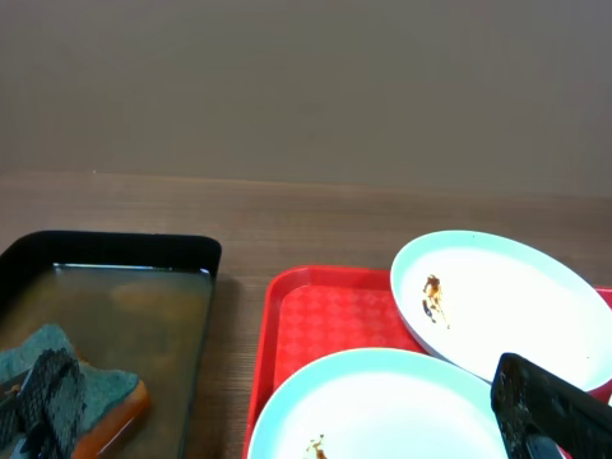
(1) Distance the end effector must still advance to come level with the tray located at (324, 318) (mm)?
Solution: Around 215mm forward.
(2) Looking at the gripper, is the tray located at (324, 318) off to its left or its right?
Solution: The answer is right.
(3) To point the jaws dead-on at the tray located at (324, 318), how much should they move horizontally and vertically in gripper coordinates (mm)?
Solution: Go 32mm right and 151mm down.
